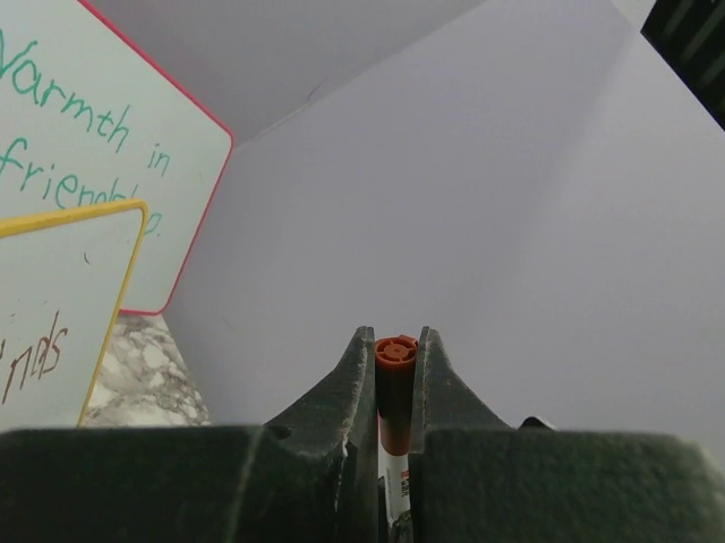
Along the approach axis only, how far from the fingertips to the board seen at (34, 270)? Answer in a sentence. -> In the pointing direction, the distance still to close between the jaws and the board seen at (34, 270) is 7 cm.
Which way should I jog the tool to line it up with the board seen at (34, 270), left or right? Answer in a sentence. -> In the photo, the board seen at (34, 270) is found to the left of the gripper.
